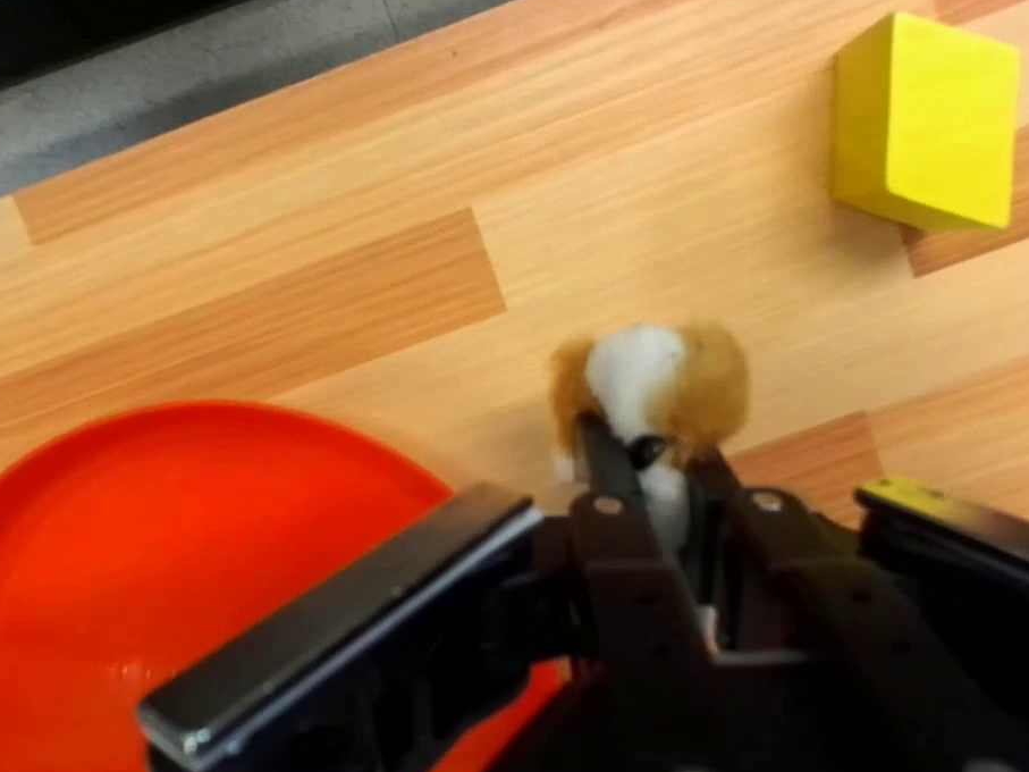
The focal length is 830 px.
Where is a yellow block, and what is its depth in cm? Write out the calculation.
Location: (924, 74)
Endpoints: (835, 117), (1016, 126)
Span in the image = sqrt((1016 - 835)^2 + (126 - 117)^2) = 181 px
Actual span ≈ 4.2 cm
Depth = focal length * actual span / span in the image = 830 * 4.2 / 181 = 19.3 cm
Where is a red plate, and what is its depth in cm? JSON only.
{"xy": [187, 511], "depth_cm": 23.6}
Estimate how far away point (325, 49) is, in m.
0.740
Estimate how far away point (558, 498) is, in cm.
23.4
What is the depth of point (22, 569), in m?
0.240
